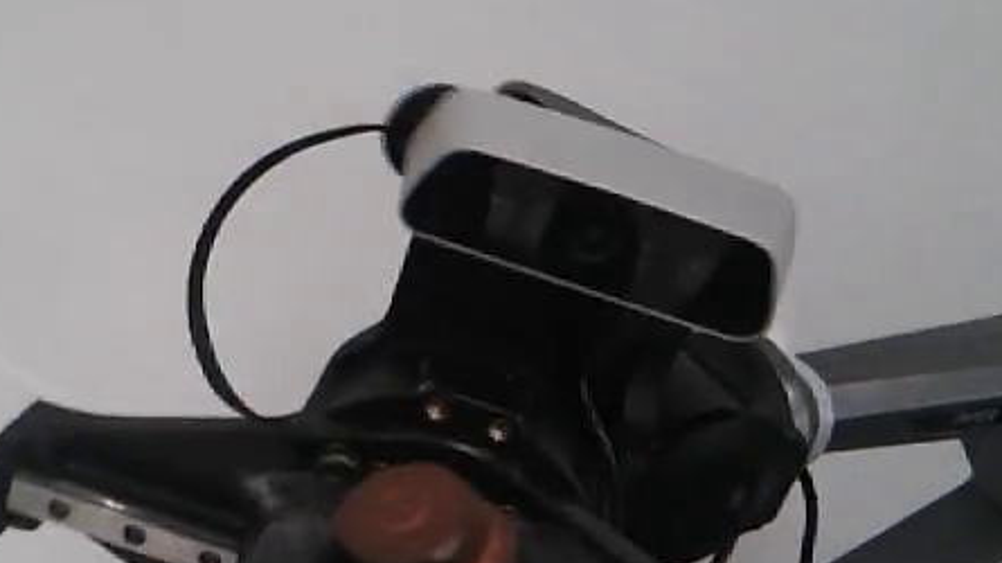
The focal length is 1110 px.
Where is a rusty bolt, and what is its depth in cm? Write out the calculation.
Location: (431, 548)
Edge pixels: (350, 561), (514, 547)
Size in pixels = √((514 - 350)² + (561 - 547)²) = 165 px
Real size ≈ 1.6 cm
Distance from the camera = focal length × real size / size in pixels = 1110 × 1.6 / 165 = 10.8 cm
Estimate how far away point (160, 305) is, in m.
0.692
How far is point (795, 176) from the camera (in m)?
0.671
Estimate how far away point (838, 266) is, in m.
0.693
